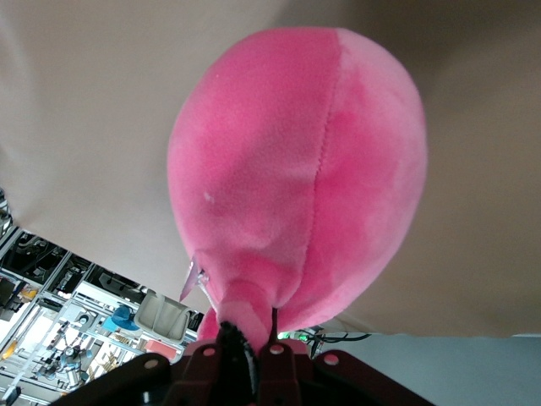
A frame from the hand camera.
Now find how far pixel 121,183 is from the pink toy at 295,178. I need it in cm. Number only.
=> 67.3
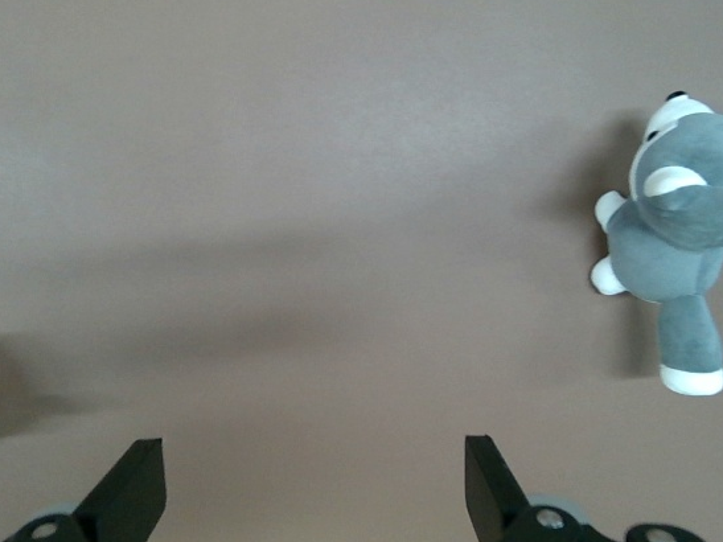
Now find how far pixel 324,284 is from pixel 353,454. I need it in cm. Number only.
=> 20.1
